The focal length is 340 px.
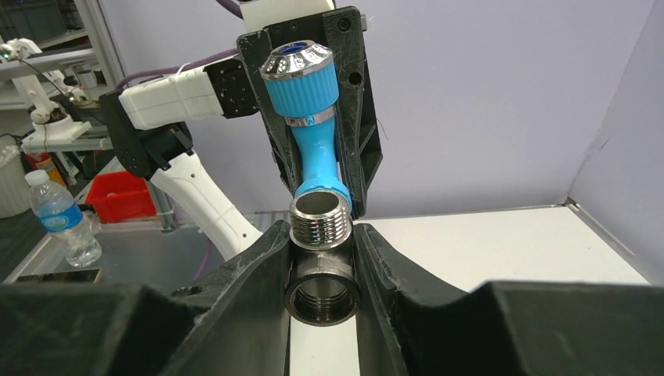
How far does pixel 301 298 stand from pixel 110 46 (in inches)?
25.60

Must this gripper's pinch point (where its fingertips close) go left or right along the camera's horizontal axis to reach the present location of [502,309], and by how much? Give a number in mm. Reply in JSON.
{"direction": "right", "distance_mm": 19}

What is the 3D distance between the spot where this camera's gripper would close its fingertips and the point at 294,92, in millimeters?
65

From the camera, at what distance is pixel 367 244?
0.356 ft

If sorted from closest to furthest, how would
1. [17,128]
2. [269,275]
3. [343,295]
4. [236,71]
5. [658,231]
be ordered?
[269,275] < [343,295] < [236,71] < [658,231] < [17,128]

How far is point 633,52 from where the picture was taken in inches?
27.24

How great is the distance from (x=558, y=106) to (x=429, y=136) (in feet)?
0.97

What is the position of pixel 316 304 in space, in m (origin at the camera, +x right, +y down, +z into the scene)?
(-0.004, 0.041, 0.118)

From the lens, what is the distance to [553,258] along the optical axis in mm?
706

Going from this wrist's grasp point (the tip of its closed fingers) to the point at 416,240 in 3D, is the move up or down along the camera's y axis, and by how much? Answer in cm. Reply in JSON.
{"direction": "down", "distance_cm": 10.3}

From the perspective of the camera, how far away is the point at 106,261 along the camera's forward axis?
72.7 cm

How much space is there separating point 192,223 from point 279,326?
31.16 inches

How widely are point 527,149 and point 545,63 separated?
203 mm

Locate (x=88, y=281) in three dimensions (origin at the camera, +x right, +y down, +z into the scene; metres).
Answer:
(-0.474, 0.187, 0.656)

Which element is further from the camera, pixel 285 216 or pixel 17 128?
pixel 17 128

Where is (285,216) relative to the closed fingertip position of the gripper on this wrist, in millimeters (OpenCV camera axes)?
(-107, 56, 691)

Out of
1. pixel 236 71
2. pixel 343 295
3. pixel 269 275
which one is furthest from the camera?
pixel 236 71

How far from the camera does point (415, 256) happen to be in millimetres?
719

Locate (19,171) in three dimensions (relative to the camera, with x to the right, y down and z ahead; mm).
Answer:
(-1948, -91, 2102)

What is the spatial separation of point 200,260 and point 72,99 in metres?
0.89

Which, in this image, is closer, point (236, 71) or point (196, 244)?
point (236, 71)

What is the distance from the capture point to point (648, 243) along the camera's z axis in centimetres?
69.0

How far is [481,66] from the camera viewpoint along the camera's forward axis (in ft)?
2.26

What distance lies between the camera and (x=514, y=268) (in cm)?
68.5

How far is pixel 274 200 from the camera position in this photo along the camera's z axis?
839 mm

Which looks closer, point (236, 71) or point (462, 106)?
point (236, 71)

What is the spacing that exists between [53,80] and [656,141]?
132.5cm
